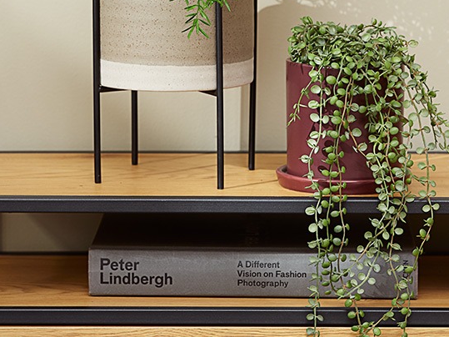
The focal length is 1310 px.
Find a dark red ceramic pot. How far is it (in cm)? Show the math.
Pixel: (301, 148)
Opposite edges: (286, 61), (349, 194)
Span in pixels = sqrt((349 - 286)^2 + (194 - 61)^2) = 147 px
Physical span: about 16.2 cm
Distance = focal length * physical span / span in pixels = 1310 * 16.2 / 147 = 144.4 cm
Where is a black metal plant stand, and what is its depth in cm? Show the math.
Pixel: (213, 93)
Opposite edges: (93, 71), (255, 104)
Span in pixels = sqrt((255 - 93)^2 + (104 - 71)^2) = 165 px
Physical span: about 18.3 cm
Distance = focal length * physical span / span in pixels = 1310 * 18.3 / 165 = 145.3 cm
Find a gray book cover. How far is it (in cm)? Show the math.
Pixel: (209, 256)
Opposite edges: (89, 251), (416, 279)
Span in pixels = sqrt((416 - 89)^2 + (279 - 251)^2) = 328 px
Physical span: about 36.5 cm
Distance = focal length * physical span / span in pixels = 1310 * 36.5 / 328 = 145.8 cm
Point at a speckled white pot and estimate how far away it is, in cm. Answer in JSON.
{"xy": [162, 30], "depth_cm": 142.8}
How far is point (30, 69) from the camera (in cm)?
166.5
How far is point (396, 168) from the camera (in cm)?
140.3
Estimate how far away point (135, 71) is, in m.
1.437
